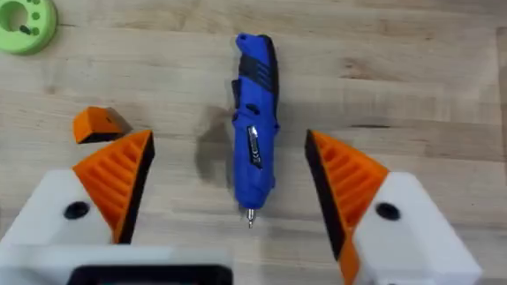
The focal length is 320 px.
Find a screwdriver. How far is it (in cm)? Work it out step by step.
Position in the image: (255, 126)
Edges: (233, 129), (277, 129)
Size in pixels = 277 - 233 = 44 px
Real size: about 5.2 cm
Distance from the camera = focal length * real size / size in pixels = 320 * 5.2 / 44 = 37.8 cm
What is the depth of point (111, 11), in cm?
41.4
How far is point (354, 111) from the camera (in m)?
0.408
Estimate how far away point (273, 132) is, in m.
0.376
